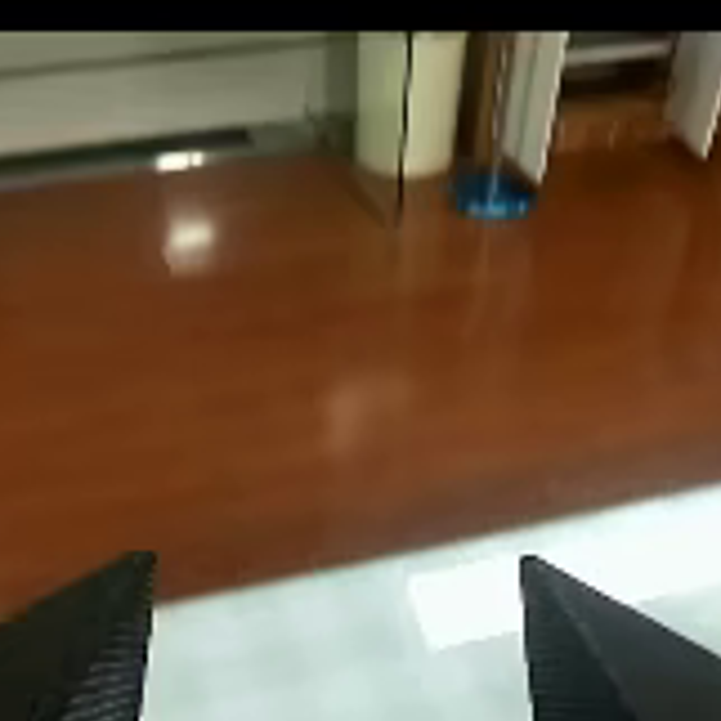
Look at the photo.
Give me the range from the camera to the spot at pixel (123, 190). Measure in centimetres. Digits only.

139.8

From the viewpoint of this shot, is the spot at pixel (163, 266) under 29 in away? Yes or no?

No

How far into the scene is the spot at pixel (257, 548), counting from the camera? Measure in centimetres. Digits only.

90.3

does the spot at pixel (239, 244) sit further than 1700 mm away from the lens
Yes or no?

No

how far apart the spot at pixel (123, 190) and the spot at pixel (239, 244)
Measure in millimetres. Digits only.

204

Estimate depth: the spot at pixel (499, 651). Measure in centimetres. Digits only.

81.9

